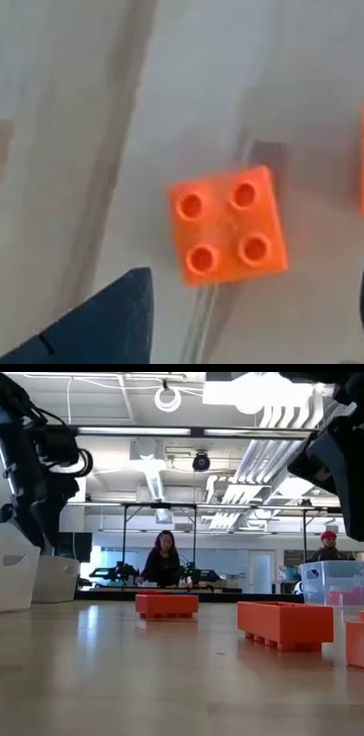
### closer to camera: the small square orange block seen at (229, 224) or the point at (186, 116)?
The small square orange block seen at (229, 224), by the look of it.

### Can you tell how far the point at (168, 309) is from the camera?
Roughly 18.2 centimetres from the viewpoint.

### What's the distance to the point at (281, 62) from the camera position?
17.7 centimetres or so.

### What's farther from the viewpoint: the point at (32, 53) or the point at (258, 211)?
It would be the point at (32, 53).

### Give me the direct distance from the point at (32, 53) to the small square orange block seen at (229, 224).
About 10.1 centimetres apart.

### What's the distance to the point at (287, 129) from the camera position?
Around 17.5 centimetres.

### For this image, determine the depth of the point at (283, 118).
Approximately 17.6 centimetres.

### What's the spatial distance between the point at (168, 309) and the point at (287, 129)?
That's roughly 7.3 centimetres.

